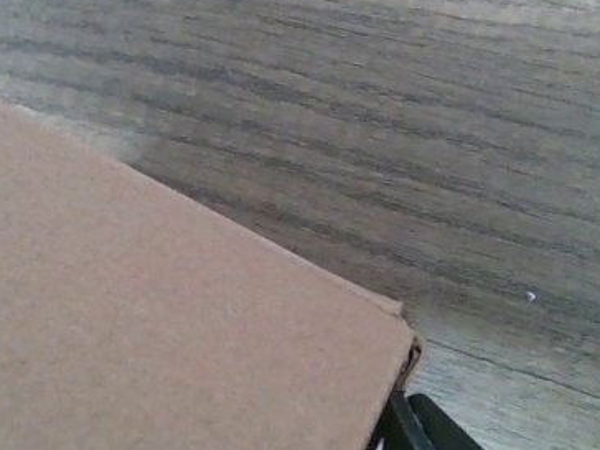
The spot at pixel (x=257, y=30) to the box at (x=61, y=302), how far?
Approximately 14.9 centimeters.
Measure the spot at pixel (x=492, y=274) to the spot at pixel (x=457, y=261), straight line.
Approximately 1.0 centimeters.
Compute the depth of the box at (x=61, y=302) in camera coordinates.
Approximately 8.0 centimeters.
